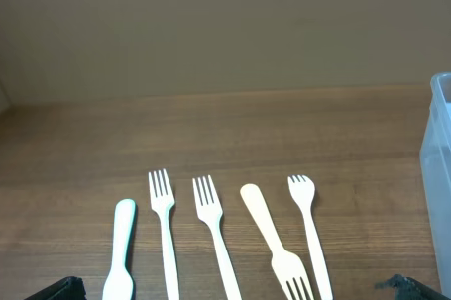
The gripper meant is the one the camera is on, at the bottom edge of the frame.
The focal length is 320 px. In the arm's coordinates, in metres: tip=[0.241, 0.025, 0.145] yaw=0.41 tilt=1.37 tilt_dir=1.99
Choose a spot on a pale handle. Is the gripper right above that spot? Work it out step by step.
Pale handle: pixel (251, 192)
Where the gripper would land: below the image
Error right in the image: about -0.001 m
Error up in the image: about 0.229 m
Image right, in the arm's axes = (cos(yaw), sin(yaw)) = (cos(0.41), sin(0.41)) = (0.917, 0.399)
Image up, in the arm's axes = (-sin(yaw), cos(yaw)) = (-0.399, 0.917)
Move = error right * image right + error up * image up = -0.001 * (0.917, 0.399) + 0.229 * (-0.399, 0.917) = (-0.092, 0.210) m
Goal = tip + move = (0.241, 0.025) + (-0.092, 0.210) = (0.149, 0.235) m
Distance to move = sqrt((-0.092)^2 + 0.210^2) = 0.229 m
Lined up (within 0.02 m)? 0.229 >= 0.02, so no
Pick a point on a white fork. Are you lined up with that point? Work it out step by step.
White fork: pixel (163, 198)
Where the gripper would land: below the image
Error right in the image: about -0.103 m
Error up in the image: about 0.229 m
Image right, in the arm's axes = (cos(yaw), sin(yaw)) = (cos(0.41), sin(0.41)) = (0.917, 0.399)
Image up, in the arm's axes = (-sin(yaw), cos(yaw)) = (-0.399, 0.917)
Move = error right * image right + error up * image up = -0.103 * (0.917, 0.399) + 0.229 * (-0.399, 0.917) = (-0.186, 0.169) m
Goal = tip + move = (0.241, 0.025) + (-0.186, 0.169) = (0.055, 0.194) m
Distance to move = sqrt((-0.186)^2 + 0.169^2) = 0.251 m
Lined up (within 0.02 m)? 0.251 >= 0.02, so no
